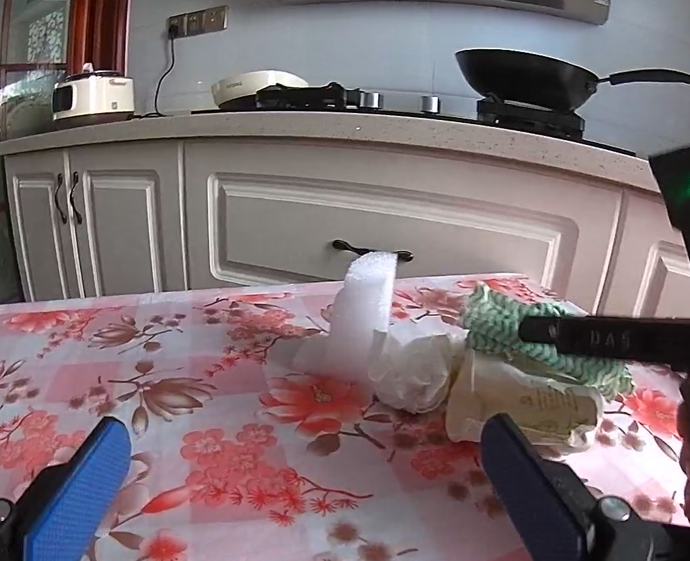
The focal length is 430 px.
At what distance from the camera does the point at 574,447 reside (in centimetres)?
21.6

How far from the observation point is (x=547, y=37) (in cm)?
91.3

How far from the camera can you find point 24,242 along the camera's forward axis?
39.89 inches

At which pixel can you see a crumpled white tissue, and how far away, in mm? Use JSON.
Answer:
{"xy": [412, 371], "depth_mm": 265}

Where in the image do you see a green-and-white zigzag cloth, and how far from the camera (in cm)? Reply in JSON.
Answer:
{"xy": [487, 309], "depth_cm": 26.1}

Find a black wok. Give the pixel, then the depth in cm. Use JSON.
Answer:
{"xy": [523, 76], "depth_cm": 67.2}

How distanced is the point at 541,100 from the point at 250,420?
0.758 metres

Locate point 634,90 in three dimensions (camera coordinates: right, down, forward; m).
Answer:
(0.789, -0.514, 0.872)

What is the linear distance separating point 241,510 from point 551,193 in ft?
1.803

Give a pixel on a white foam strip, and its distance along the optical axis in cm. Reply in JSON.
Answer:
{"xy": [367, 296], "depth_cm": 28.8}

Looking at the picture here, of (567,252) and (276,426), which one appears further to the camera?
(567,252)

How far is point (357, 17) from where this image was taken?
1.062m

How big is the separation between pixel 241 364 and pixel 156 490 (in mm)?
139

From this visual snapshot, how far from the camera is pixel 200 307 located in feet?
1.358

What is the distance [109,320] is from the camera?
370 millimetres

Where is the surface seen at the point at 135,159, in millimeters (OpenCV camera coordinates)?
(-421, -253, 772)

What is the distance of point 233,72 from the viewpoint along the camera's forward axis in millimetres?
1234

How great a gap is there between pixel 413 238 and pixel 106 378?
18.83 inches

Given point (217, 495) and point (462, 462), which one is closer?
point (217, 495)

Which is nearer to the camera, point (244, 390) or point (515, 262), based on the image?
point (244, 390)

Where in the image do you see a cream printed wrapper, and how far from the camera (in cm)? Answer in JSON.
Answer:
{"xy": [528, 410], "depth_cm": 22.4}

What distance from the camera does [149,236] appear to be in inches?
32.50
